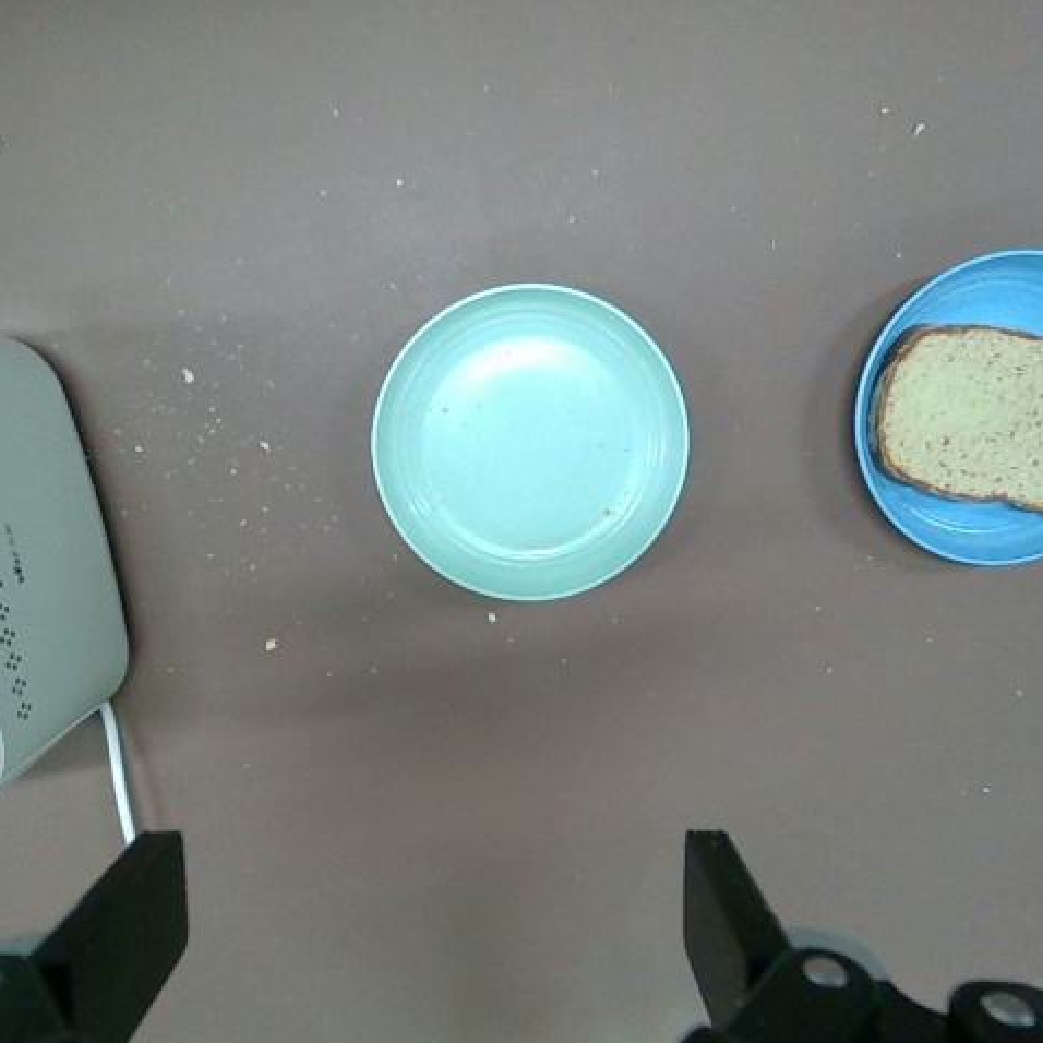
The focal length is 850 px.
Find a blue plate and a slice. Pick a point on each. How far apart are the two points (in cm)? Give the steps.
Blue plate: at (1039, 291), depth ≈ 53.3 cm
Slice: at (987, 409), depth ≈ 52.8 cm
Difference in the image plane ≈ 8.4 cm
Depth difference = 53.3 - 52.8 = 0.5 cm
Distance = √(difference in the image plane² + depth difference²) = √(8.4² + 0.5²) = 8.4 cm
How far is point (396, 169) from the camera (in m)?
0.52
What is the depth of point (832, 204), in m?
0.53
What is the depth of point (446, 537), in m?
0.55
